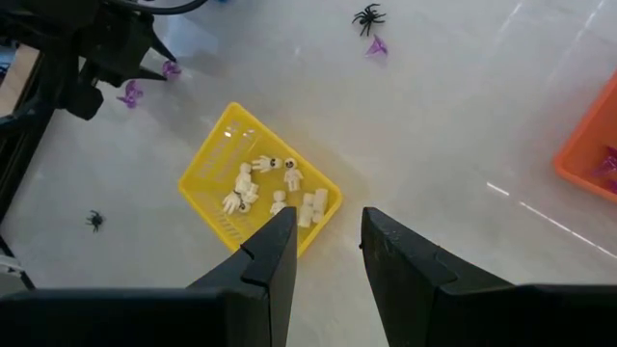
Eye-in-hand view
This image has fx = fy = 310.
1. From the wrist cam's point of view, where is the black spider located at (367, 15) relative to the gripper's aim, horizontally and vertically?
right: 0.051 metres; up: 0.094 metres
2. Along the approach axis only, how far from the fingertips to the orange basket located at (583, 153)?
0.129 metres
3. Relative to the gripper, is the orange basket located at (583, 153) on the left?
no
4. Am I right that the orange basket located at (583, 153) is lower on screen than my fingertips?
no
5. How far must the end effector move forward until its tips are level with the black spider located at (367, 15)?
0.264 metres
